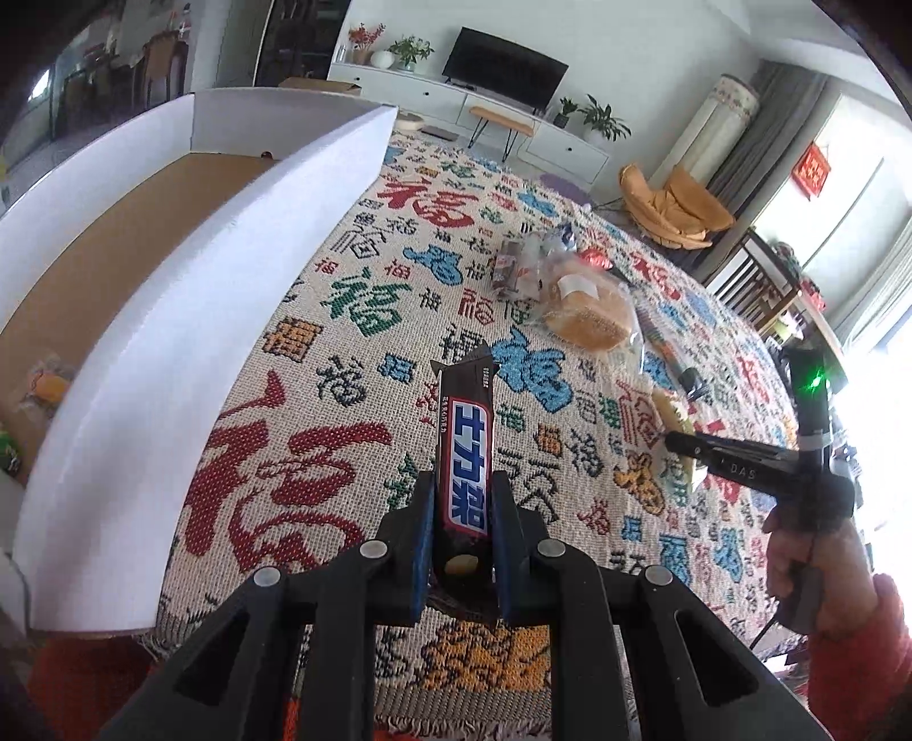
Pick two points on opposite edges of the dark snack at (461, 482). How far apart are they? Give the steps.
Real size ≈ 1.7 cm
Endpoints: (435, 482), (490, 482)
Size in pixels = 490 - 435 = 55 px
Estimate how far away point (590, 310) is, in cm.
26.9
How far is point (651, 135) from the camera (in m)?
1.945
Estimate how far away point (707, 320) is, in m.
0.519
